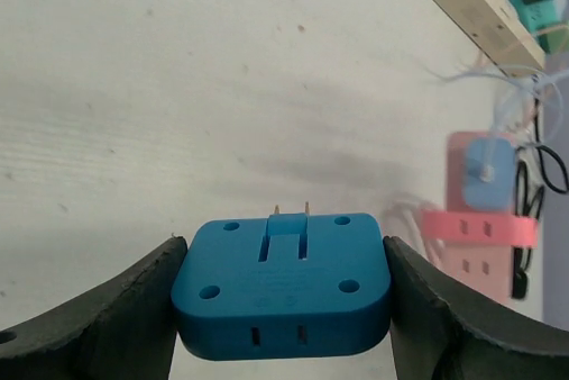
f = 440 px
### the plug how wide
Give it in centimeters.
6.1 cm.

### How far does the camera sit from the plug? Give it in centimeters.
11.6 cm.

